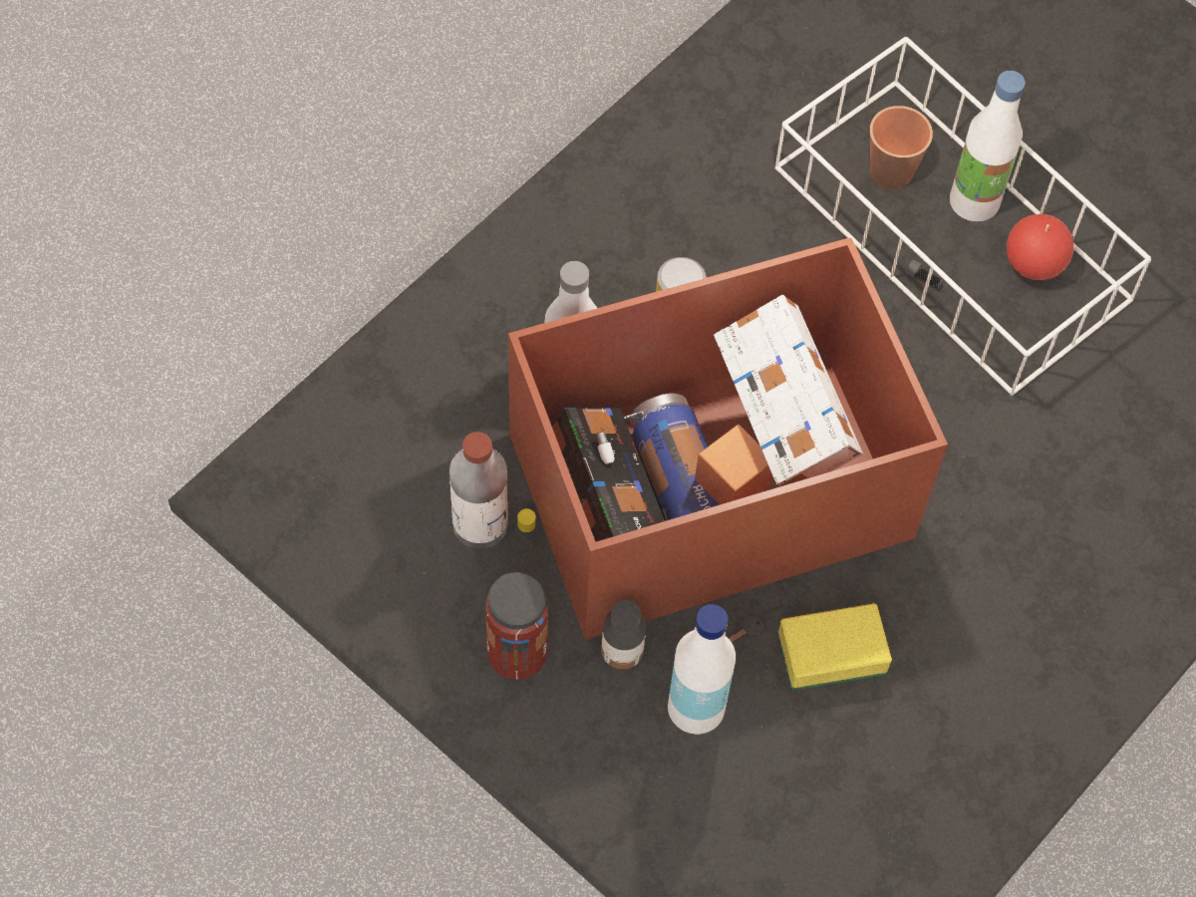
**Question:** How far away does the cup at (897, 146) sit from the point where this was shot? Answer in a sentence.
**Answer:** It's 2.75 m away.

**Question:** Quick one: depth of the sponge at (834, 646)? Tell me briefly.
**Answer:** 2.42 m from the camera.

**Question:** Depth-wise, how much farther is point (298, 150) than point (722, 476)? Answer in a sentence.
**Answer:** Depth difference is 1.41 m.

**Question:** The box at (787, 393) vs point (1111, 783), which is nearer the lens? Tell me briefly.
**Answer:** The box at (787, 393), it seems.

